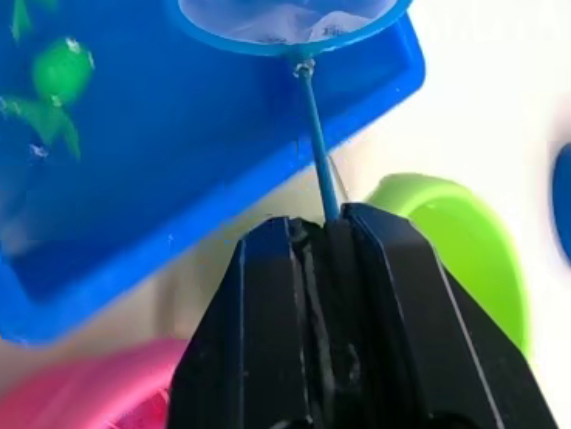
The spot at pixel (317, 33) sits 7.7 in from the camera.
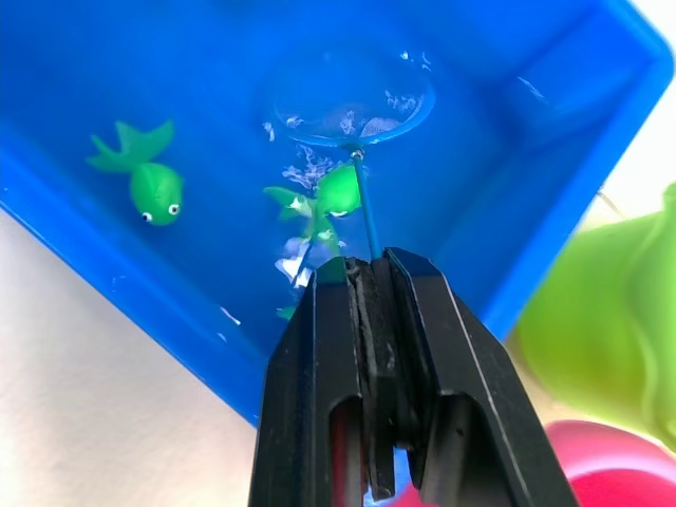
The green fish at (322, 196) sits 6.8 in from the camera.
